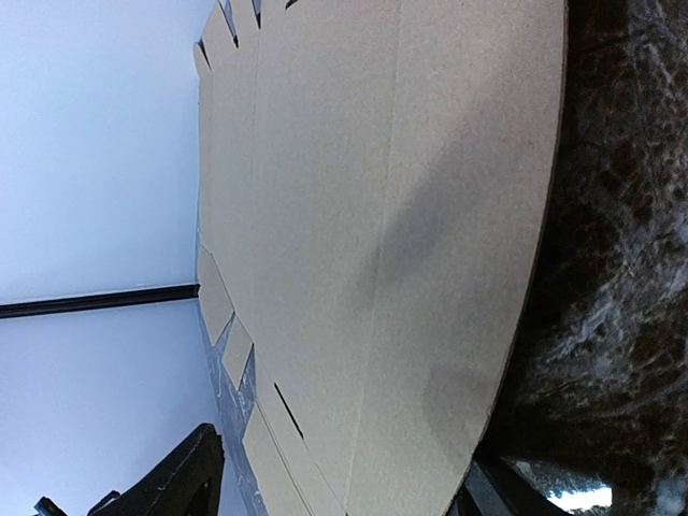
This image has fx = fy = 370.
Quick one: lateral offset from the jaws to the cardboard near (383,131)? -> right: 0.6 inches
What's the vertical misalignment between the gripper heading and the cardboard near (383,131), seen in the wrist cam? -> up: 3.0 inches
The cardboard near (383,131) — how far ahead of the fingertips along the approach axis? -> roughly 2.0 inches
